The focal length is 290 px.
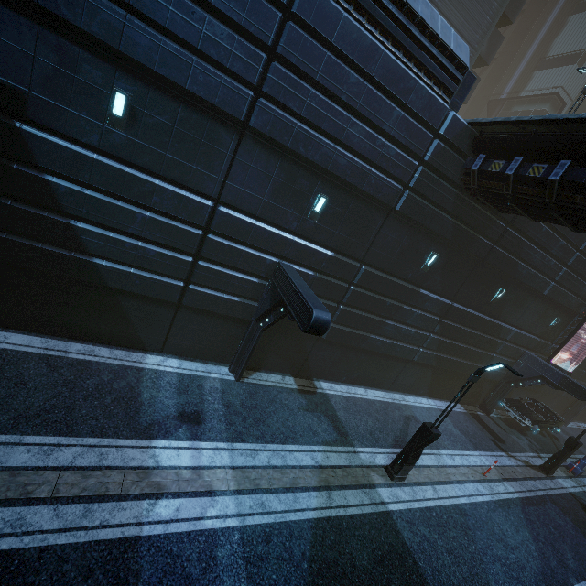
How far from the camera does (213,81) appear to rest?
24.7 ft

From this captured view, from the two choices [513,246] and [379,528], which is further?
[513,246]

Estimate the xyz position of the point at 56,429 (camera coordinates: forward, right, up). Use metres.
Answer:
(7.04, -5.69, -3.29)

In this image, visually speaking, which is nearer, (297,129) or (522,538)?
(297,129)

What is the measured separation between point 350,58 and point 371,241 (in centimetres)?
580

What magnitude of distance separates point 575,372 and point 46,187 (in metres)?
32.8

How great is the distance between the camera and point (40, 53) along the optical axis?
6535 mm

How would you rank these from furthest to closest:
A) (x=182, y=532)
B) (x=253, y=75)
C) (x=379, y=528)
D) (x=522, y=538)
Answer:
(x=522, y=538) > (x=379, y=528) > (x=253, y=75) > (x=182, y=532)

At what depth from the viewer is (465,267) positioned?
45.3ft

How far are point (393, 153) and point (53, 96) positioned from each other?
9.52 metres

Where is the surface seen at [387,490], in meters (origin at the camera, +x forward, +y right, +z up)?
(10.02, 3.24, -6.75)

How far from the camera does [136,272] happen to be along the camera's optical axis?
9.13 m

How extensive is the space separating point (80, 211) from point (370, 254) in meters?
9.68

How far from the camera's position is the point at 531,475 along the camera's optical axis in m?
15.1

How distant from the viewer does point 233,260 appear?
991 centimetres

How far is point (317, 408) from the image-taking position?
12.2m

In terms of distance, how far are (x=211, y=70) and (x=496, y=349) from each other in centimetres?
1960

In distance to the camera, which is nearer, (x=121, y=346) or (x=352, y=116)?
(x=352, y=116)

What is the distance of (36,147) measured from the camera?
707 cm

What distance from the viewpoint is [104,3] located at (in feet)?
20.8

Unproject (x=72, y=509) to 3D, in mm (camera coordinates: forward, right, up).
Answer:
(5895, -4430, -4356)

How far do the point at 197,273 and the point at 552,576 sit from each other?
15.7 meters

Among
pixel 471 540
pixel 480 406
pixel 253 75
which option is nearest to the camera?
pixel 253 75
